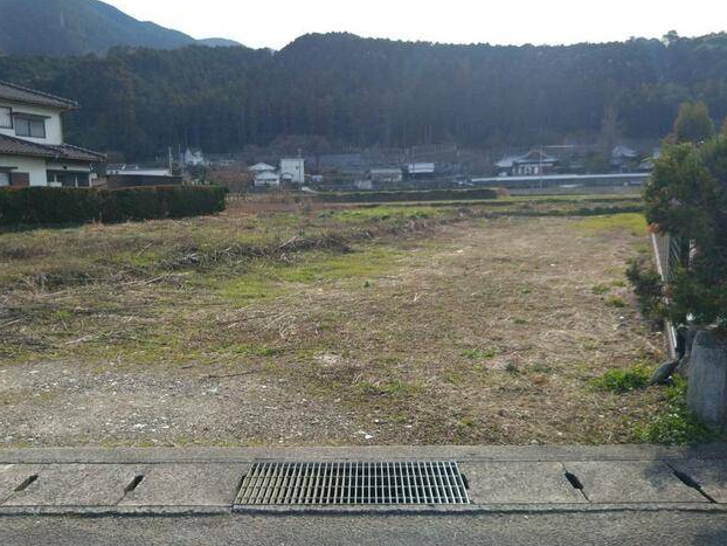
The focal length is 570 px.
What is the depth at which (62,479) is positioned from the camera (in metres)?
3.22

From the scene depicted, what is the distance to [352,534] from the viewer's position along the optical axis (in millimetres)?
2711

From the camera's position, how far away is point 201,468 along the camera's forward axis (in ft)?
11.0

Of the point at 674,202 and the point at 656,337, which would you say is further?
the point at 656,337

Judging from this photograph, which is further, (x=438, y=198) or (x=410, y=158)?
(x=410, y=158)

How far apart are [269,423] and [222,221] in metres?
16.0

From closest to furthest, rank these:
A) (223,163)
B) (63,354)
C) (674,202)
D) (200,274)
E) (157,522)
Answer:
(157,522) → (674,202) → (63,354) → (200,274) → (223,163)

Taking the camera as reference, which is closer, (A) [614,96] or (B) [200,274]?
(B) [200,274]

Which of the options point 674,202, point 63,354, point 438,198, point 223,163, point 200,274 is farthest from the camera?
point 223,163

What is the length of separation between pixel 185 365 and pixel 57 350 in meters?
1.53

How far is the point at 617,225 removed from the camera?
74.8ft

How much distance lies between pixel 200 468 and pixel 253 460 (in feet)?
1.01

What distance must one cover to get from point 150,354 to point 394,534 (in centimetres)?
389

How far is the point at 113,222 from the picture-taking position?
60.1ft

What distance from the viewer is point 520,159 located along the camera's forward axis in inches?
2765

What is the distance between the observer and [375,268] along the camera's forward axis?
1207 cm

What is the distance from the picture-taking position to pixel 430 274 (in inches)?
437

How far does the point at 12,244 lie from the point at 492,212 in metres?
22.5

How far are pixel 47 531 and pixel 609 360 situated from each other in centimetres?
480

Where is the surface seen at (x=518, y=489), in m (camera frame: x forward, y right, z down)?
(3.09, 0.84, 1.17)

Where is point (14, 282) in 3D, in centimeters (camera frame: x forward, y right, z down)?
(837, -514, 14)

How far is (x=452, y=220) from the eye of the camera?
25144 millimetres

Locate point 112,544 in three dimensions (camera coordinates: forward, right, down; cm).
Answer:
(263, -116, 125)
